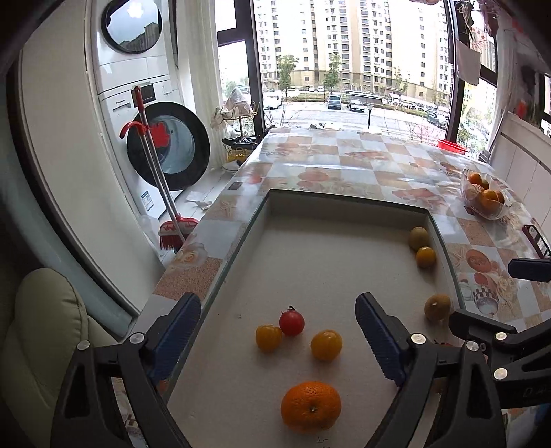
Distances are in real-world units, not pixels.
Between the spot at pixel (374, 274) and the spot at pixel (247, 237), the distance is 14 cm.
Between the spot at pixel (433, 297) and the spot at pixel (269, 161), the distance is 38 cm.
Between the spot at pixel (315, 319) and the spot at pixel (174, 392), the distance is 13 cm.
